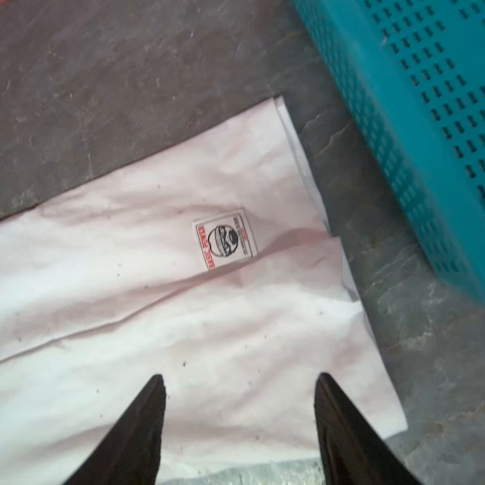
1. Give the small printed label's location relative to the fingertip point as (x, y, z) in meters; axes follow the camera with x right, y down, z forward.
[-0.009, -0.053, 0.115]
